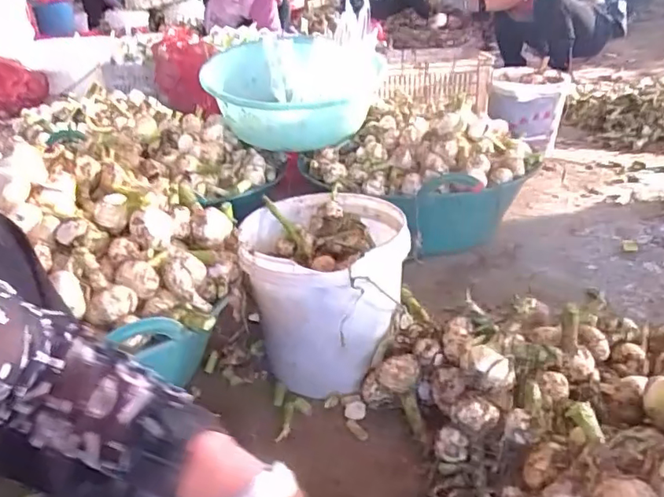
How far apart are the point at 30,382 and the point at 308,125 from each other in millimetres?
870

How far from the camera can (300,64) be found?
4.502 feet

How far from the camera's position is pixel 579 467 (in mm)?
562

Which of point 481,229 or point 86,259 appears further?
point 481,229

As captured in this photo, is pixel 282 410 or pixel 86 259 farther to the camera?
pixel 282 410

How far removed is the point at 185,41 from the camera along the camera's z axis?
2.044 meters

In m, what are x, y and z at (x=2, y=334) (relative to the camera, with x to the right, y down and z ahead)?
(-0.186, 0.049, 0.314)

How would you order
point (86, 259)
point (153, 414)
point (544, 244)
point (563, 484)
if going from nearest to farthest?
point (153, 414) < point (563, 484) < point (86, 259) < point (544, 244)

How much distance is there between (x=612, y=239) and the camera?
1.237 meters

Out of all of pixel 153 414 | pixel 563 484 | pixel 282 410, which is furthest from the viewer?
pixel 282 410

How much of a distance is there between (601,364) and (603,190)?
0.829 meters

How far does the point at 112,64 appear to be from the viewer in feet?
6.833

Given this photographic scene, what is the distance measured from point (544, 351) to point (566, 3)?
1.797 m

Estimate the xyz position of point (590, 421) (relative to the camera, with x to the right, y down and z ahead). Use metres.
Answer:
(0.260, 0.174, 0.560)

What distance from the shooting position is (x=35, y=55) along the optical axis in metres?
2.085

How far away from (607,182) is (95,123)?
140.4 cm

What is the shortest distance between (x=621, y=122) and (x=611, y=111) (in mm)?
79

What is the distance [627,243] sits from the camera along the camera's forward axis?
1209mm

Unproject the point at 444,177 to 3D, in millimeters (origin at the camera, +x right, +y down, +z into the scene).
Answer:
(218, -137, 1074)

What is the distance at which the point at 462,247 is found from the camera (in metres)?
1.176

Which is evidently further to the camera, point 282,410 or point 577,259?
point 577,259

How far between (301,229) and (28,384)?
575mm

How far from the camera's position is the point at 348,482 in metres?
0.702
